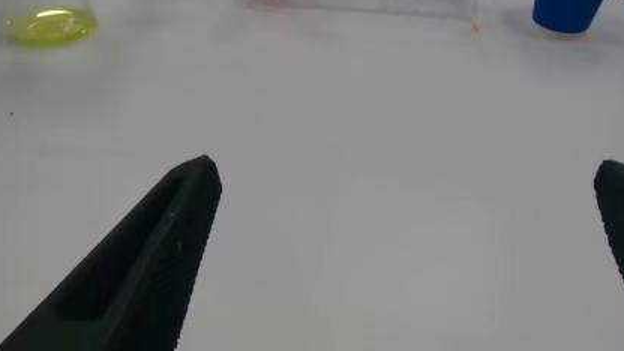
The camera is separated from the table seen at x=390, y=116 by 38 cm.
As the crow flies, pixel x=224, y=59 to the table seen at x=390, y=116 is 16 cm.
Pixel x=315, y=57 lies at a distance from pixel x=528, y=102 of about 19 cm.
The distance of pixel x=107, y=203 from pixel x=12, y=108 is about 14 cm.
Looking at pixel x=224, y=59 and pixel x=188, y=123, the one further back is pixel x=224, y=59.
